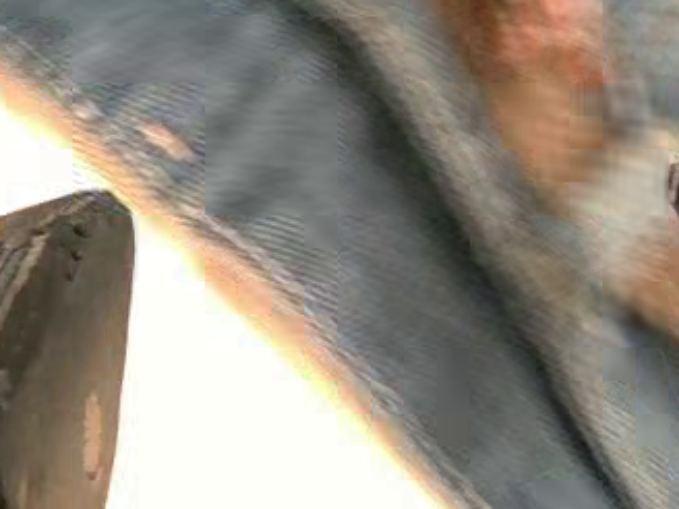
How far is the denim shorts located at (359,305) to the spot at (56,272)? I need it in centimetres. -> 7.1 cm
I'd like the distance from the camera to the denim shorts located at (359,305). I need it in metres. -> 0.138 m
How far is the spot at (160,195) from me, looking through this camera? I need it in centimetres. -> 13.6 cm
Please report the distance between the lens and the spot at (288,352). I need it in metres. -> 0.135 m
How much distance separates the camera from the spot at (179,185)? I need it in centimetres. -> 13.7 cm
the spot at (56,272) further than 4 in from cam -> nope
